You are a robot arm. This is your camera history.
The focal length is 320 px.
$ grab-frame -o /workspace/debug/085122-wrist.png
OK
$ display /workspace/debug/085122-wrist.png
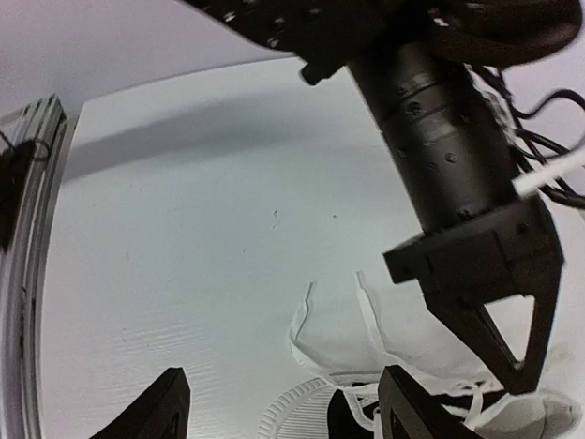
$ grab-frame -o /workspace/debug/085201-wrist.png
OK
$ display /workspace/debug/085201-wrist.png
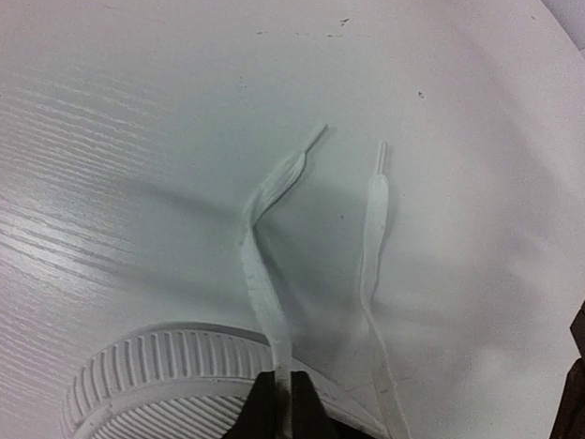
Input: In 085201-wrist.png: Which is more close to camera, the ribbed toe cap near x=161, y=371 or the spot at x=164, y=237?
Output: The ribbed toe cap near x=161, y=371
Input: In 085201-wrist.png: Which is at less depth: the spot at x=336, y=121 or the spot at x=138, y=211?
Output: The spot at x=138, y=211
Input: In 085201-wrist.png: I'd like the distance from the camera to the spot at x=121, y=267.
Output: Roughly 11.3cm
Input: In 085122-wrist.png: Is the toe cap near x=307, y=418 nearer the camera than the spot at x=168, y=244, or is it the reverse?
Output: The toe cap near x=307, y=418
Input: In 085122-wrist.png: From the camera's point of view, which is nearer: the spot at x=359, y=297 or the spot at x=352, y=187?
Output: The spot at x=359, y=297
